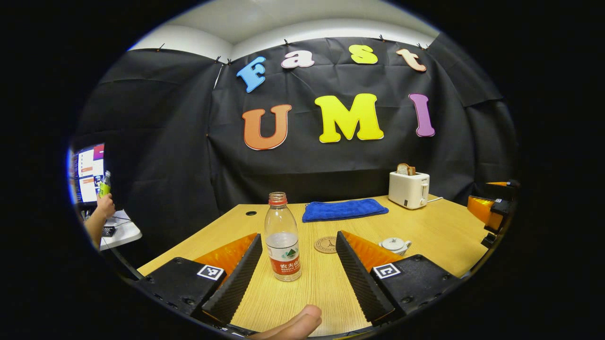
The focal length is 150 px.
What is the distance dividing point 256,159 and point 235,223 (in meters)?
0.395

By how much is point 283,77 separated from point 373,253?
99.4 centimetres

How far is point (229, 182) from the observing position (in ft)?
2.671

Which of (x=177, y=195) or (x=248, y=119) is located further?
(x=248, y=119)

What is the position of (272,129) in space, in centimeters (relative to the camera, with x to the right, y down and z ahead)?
(-16.1, -25.8, 76.8)

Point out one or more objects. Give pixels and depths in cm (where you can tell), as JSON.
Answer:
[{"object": "round wooden coaster", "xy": [325, 244], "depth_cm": 35.9}, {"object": "small white lidded teapot", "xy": [395, 244], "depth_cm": 22.8}, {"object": "red cap", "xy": [278, 202], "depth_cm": 22.0}, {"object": "light wooden tabletop", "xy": [439, 231]}]

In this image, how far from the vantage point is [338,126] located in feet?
2.354

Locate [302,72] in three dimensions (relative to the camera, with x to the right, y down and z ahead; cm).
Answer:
(0.6, -68.8, 72.1)

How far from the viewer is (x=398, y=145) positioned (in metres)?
0.665

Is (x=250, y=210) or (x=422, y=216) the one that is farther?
(x=250, y=210)

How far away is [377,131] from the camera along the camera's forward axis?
2.234 ft

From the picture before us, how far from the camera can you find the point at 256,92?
0.774 m

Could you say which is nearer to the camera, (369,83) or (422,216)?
(422,216)

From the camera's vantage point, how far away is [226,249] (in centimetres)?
10.0

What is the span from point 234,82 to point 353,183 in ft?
3.488

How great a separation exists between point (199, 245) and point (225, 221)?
20.6 centimetres

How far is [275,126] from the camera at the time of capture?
764 millimetres

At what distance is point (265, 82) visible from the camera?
0.763 m
